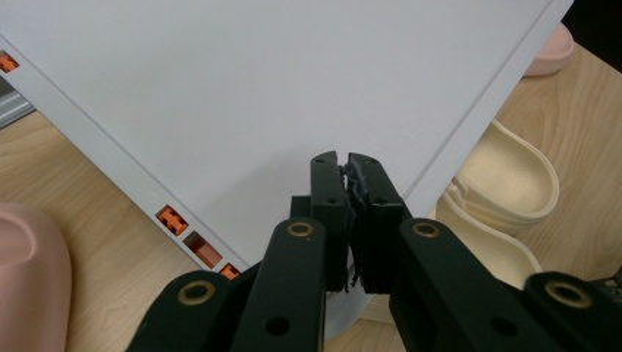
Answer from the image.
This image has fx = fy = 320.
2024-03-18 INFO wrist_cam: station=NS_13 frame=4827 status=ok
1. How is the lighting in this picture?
The lighting is soft and fairly even, with a faint shadow on the flat surface near the gripper.
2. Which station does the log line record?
The log line records station NS_13.
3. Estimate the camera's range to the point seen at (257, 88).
It's 12 cm away.
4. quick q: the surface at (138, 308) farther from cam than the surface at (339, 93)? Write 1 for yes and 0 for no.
1
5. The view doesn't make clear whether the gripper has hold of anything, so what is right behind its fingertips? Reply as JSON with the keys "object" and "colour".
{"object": "large flat panel", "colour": "pale grey or white"}
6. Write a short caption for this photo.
A black two-fingered gripper is in front of a large pale panel, with cream and pink clog-like shoes on a wood-look surface around it.
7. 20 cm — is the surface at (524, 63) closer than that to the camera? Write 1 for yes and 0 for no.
1
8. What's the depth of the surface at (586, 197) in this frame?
Close to 34 cm.
